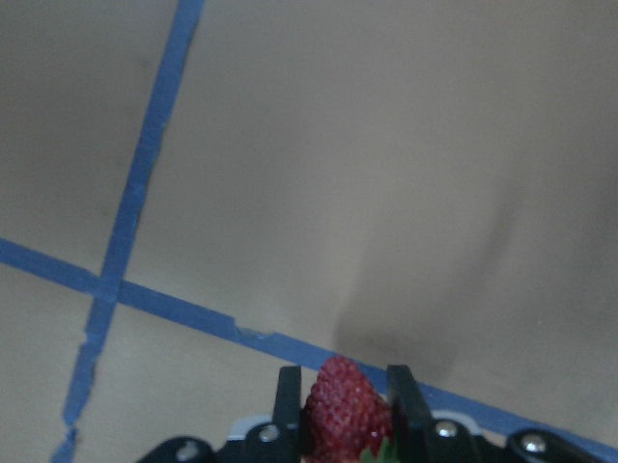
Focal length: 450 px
**At what distance from the camera does the spot at pixel (98, 278) appear? In millimeters, please. Roughly is fine. Digits only.**
184

**From the camera, how far is the spot at pixel (548, 359)? In millimeters, please. Roughly is fine. Digits only.**
174

**The spot at pixel (363, 272) is less than 80mm from camera, true?**
No

**Distance of the spot at pixel (98, 278) relative to the spot at pixel (533, 146)? In millimeters, please. Roughly is fine. Digits only.**
180

**Give an estimate of the distance between the spot at pixel (548, 359) and the spot at pixel (253, 63). In millimeters, please. Roughly is fine. Digits only.**
163

